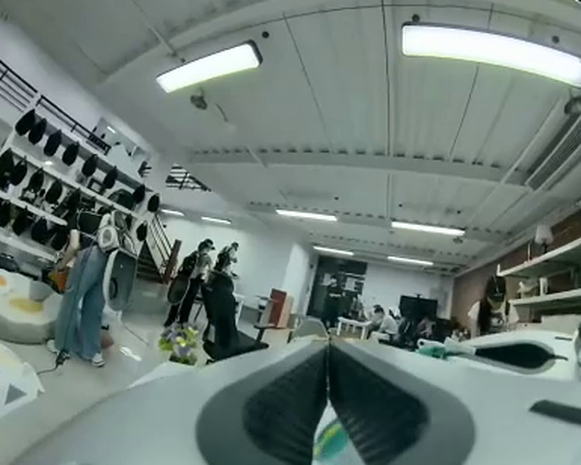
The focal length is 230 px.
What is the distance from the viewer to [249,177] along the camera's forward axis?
4.222m

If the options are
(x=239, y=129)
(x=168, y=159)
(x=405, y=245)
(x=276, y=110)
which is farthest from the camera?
(x=405, y=245)

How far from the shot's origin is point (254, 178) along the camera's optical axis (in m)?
4.240

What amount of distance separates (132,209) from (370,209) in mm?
3863

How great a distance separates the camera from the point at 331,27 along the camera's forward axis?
136.6 centimetres

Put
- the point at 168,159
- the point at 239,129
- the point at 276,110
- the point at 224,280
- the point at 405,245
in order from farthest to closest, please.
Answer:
the point at 405,245 > the point at 168,159 > the point at 239,129 > the point at 276,110 > the point at 224,280

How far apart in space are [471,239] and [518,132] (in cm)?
268.3

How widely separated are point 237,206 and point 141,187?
218.9 centimetres

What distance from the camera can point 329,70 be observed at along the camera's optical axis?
5.730 ft

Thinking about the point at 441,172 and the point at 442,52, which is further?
the point at 441,172

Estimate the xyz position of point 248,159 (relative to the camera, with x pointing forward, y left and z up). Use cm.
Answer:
(344.9, 66.4, 112.3)

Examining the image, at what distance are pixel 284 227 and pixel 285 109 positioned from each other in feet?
9.378

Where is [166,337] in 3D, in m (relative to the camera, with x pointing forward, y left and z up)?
(0.507, 0.305, -0.252)

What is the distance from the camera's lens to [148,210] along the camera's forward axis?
3.013m

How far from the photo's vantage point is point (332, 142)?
106.36 inches

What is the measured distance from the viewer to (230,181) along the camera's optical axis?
463.8 centimetres

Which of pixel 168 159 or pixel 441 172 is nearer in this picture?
pixel 441 172

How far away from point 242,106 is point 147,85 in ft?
4.345

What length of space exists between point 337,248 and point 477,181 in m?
3.034

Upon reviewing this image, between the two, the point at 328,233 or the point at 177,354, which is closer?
the point at 177,354

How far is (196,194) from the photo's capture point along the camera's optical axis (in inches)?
207.25

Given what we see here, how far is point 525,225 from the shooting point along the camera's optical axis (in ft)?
8.760

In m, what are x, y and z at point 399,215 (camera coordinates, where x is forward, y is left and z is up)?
(3.963, -2.025, 0.328)
